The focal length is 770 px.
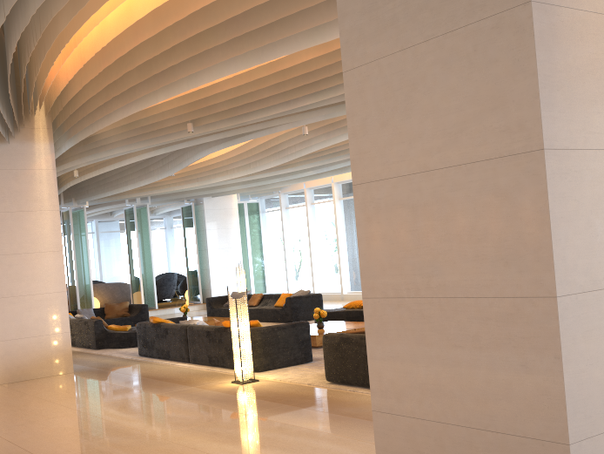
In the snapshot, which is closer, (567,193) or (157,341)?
(567,193)

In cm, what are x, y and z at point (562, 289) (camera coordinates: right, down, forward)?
(111, 27, 330)

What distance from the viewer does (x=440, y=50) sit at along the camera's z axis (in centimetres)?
373

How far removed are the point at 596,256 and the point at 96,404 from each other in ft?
21.9

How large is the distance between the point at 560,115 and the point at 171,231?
1147 inches

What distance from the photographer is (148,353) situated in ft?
41.3

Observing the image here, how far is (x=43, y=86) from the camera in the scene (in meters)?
10.8

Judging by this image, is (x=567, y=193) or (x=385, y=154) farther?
(x=385, y=154)

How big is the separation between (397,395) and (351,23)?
2.01 m

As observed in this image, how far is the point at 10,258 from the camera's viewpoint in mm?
11244

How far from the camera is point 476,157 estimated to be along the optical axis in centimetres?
358

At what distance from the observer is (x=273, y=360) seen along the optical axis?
10130 mm

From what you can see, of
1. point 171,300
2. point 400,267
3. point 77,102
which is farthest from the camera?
point 171,300

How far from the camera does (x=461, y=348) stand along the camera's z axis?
370cm

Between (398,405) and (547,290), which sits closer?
(547,290)

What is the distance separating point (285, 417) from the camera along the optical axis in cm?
718

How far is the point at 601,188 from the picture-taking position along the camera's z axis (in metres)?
3.52

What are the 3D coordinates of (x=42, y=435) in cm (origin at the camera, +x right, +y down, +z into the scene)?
(-249, 200, 728)

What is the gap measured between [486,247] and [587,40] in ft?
3.37

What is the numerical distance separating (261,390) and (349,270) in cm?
1423

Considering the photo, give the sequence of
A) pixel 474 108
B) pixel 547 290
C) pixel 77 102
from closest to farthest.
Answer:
pixel 547 290
pixel 474 108
pixel 77 102

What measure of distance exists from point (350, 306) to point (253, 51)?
321 inches

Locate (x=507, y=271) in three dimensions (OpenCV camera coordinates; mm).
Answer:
(919, 199, 3469)
